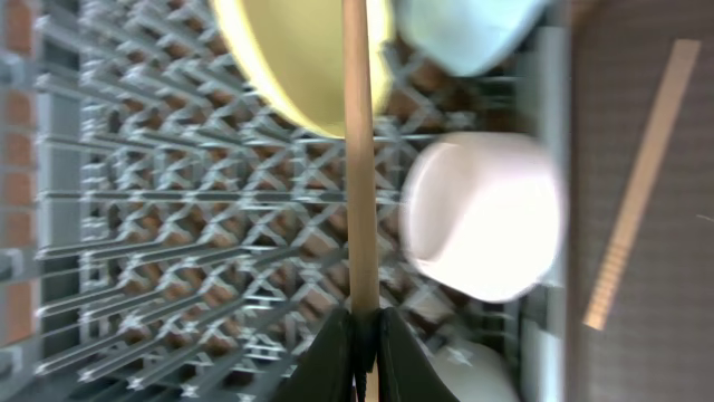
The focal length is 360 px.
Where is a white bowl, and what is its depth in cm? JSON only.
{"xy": [482, 216], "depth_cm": 20.4}
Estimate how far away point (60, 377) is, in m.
0.377
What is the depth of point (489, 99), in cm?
31.3
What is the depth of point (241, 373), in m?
0.367
